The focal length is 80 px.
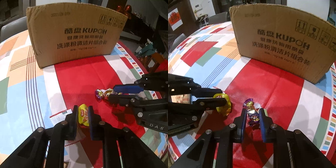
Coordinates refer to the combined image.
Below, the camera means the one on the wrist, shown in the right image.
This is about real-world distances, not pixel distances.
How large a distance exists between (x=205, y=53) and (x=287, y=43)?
31.6 centimetres

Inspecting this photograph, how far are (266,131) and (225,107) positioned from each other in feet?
0.32

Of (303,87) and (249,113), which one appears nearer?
(249,113)

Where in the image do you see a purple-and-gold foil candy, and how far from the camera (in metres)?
[252,113], 0.125 metres

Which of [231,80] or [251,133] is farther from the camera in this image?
[231,80]

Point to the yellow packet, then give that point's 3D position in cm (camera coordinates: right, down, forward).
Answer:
(224, 109), at (-5.4, 5.0, 14.3)

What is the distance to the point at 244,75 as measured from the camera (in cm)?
19.8

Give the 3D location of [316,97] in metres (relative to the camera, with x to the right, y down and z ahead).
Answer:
(0.159, 0.031, 0.146)

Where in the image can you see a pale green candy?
(265,111)

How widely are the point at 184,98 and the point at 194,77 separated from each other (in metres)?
0.09

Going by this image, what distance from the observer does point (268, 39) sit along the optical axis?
0.14 m

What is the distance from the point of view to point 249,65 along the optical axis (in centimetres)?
21.3

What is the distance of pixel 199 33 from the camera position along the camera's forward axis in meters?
0.56

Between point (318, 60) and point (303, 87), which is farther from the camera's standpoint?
point (303, 87)

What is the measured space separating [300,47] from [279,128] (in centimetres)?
13.7

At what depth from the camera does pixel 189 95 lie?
17.4 centimetres

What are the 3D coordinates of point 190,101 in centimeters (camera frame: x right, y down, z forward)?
(-17.0, 4.6, 16.5)

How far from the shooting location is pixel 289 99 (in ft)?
0.51

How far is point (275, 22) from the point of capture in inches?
4.03

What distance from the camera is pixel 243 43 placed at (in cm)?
18.6
